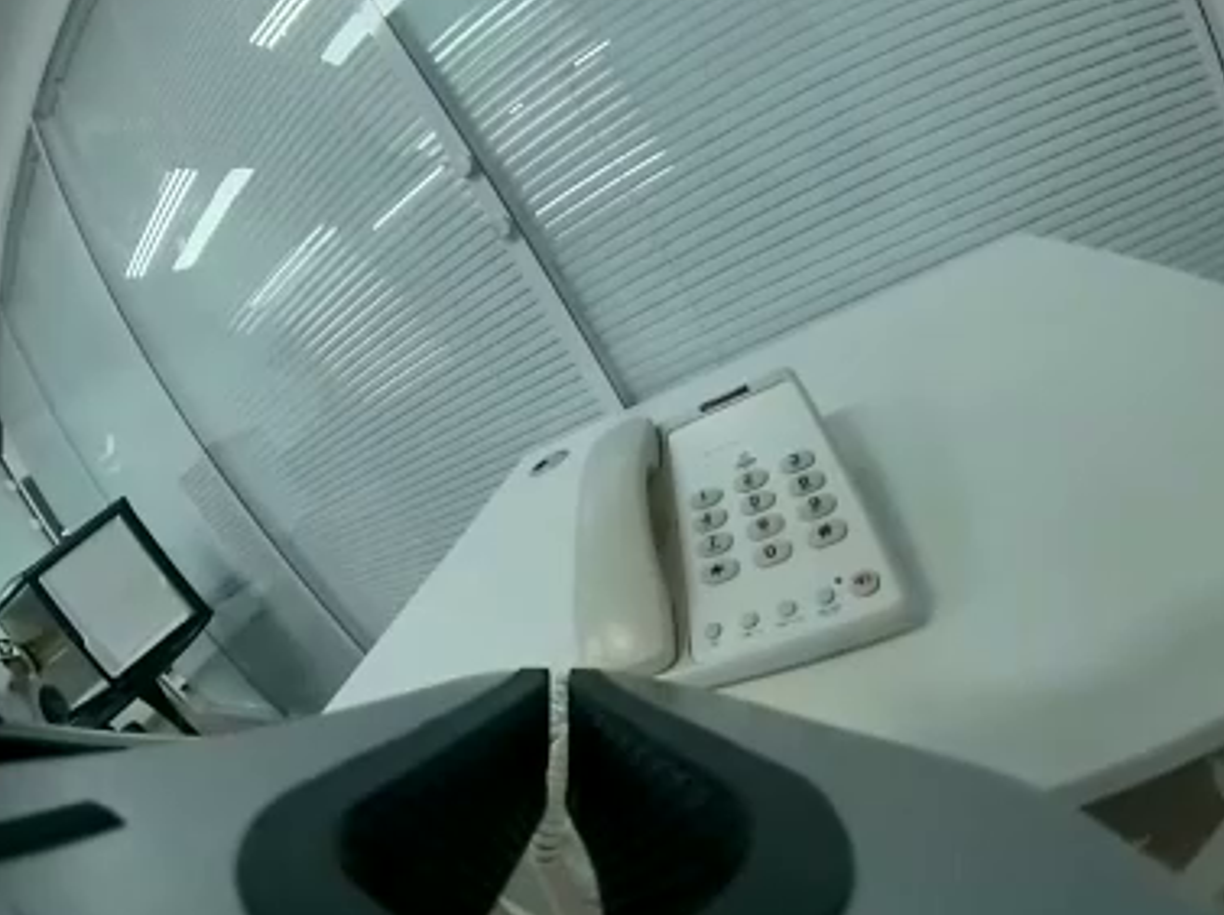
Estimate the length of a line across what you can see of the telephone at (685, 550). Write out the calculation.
Actual size ≈ 15.6 cm
Edge pixels: (575, 584), (861, 496)
Size in pixels = sqrt((861 - 575)^2 + (584 - 496)^2) = 299 px
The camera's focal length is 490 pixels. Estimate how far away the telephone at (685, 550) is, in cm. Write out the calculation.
Distance = focal length * actual size / size in pixels = 490 * 15.6 / 299 = 25.6 cm
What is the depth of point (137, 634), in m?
1.177
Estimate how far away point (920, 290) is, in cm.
53.0
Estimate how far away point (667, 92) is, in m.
0.576
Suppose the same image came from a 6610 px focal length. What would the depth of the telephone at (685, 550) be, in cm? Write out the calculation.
Distance = focal length * actual size / size in pixels = 6610 * 15.6 / 299 = 344.9 cm
